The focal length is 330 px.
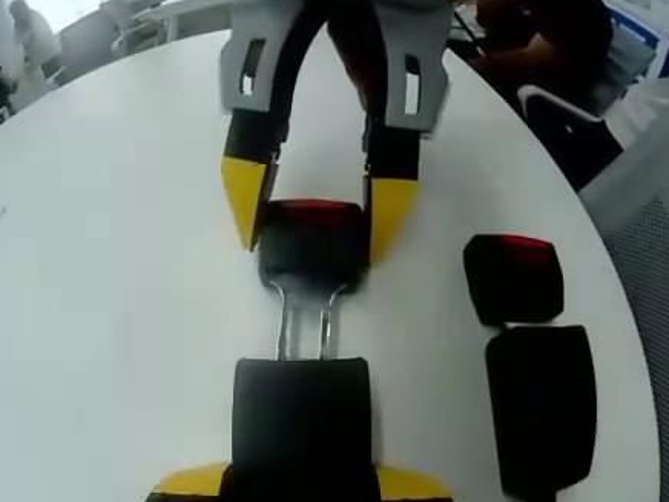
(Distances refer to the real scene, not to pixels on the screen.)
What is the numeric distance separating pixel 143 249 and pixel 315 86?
0.23 m

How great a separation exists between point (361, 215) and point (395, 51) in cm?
8.1

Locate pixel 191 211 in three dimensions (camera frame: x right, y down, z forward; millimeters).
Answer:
(-90, -28, 192)

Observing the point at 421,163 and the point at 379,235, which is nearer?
the point at 379,235

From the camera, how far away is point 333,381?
0.10 metres

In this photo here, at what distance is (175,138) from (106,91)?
26.7 centimetres

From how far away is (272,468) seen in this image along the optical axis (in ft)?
0.27

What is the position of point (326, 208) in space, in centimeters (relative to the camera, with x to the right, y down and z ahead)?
(-0.4, -2.1, 15.8)

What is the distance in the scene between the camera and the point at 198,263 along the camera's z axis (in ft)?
0.55

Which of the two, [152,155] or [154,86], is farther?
[154,86]

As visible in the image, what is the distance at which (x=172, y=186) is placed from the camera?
207mm

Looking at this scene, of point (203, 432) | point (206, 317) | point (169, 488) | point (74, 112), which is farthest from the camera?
point (74, 112)

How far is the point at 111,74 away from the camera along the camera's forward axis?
40.7 centimetres

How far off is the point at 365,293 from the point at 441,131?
0.18 m

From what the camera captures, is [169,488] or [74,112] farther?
[74,112]

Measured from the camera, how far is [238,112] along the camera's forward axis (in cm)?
13.1

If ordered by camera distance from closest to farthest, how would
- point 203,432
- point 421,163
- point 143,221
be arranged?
point 203,432 < point 143,221 < point 421,163

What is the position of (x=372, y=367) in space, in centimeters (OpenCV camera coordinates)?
(1.8, 5.2, 13.9)

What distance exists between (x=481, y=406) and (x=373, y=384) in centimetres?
5.4

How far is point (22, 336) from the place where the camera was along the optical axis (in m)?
0.13

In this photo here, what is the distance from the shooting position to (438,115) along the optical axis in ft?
0.43

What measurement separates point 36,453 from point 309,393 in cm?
16.6

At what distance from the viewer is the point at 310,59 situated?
13.84 inches
